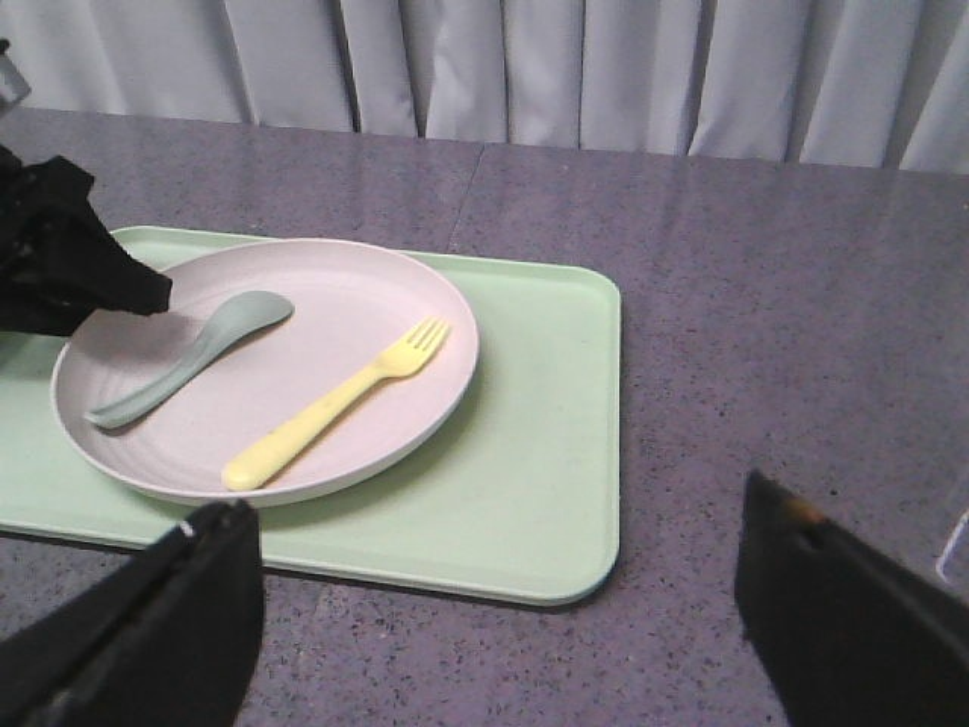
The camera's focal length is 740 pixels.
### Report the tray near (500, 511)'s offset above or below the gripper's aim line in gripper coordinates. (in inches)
For the arm to point straight at the tray near (500, 511), its up/down shift in the tool frame is 5 in down.

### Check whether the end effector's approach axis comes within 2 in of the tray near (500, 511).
No.

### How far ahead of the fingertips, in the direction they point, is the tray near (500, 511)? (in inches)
Depth-wise, along the approach, the tray near (500, 511) lies in front of the fingers by 8 in.

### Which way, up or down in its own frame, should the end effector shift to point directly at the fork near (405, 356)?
In gripper coordinates, pointing straight at the fork near (405, 356) requires the gripper to move down.

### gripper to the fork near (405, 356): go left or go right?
From the hand's current position, the fork is to the left.

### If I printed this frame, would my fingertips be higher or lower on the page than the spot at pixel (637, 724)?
In the frame, the fingertips appear higher than the spot at pixel (637, 724).

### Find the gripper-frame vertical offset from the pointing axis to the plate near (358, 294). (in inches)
The TCP, moving up or down in gripper coordinates to center on the plate near (358, 294), needs to go 3 in down.

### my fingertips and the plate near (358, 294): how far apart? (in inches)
Right now, the plate is 15 in from the gripper tips.

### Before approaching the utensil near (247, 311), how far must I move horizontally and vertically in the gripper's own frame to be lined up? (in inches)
The alignment correction needed for the utensil near (247, 311) in the tool frame is 6 in left and 3 in down.

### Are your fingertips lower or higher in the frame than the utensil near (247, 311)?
In the frame, the fingertips appear lower than the utensil near (247, 311).

